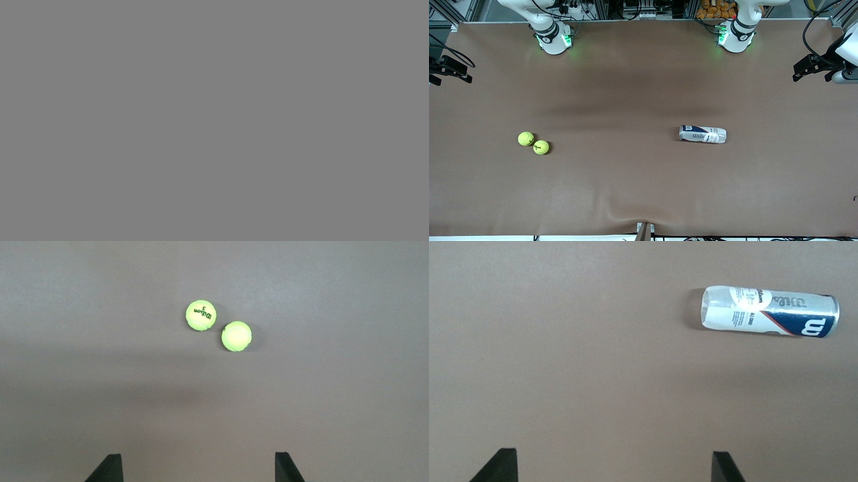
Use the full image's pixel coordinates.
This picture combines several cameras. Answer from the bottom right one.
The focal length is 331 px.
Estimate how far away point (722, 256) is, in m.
0.591
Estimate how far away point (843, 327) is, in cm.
60.6
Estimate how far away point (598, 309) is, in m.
0.614
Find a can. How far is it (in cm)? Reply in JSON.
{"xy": [769, 311], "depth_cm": 53.2}
